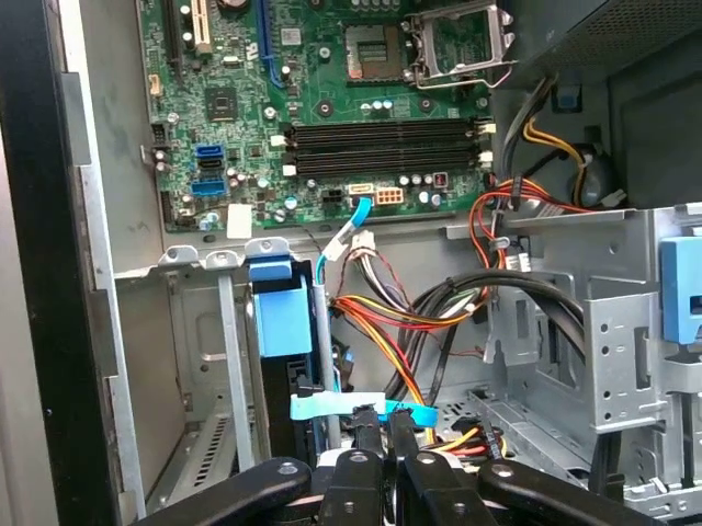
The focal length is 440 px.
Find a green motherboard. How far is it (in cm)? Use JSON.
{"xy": [289, 117], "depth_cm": 31.4}
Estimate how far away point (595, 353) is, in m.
0.193
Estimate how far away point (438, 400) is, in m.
0.350
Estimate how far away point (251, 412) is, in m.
0.184
